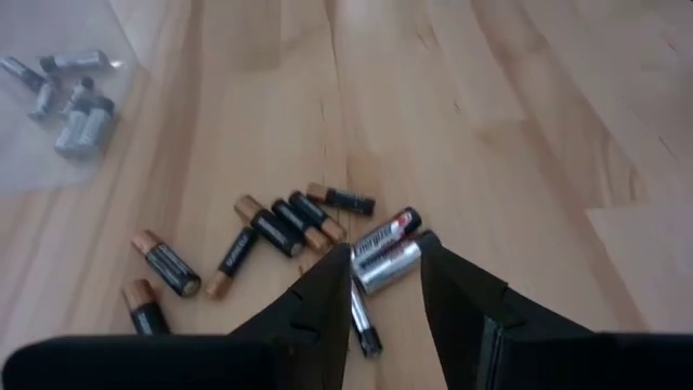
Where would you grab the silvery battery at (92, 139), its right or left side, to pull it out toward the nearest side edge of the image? Left
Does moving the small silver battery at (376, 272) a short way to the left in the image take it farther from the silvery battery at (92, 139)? No
